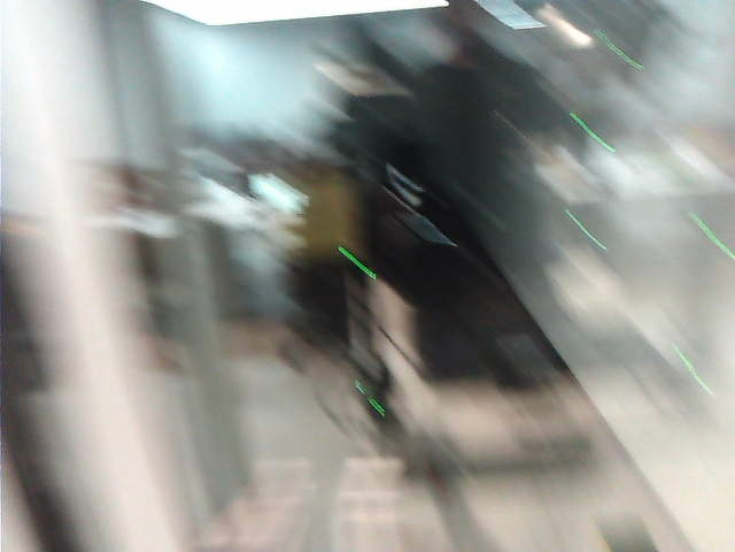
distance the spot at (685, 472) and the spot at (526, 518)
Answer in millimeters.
310

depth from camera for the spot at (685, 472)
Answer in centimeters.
93.1

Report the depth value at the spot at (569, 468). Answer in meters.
0.967

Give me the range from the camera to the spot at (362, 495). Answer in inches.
37.6

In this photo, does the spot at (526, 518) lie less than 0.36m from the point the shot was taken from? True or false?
false

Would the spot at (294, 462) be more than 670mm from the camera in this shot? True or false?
true

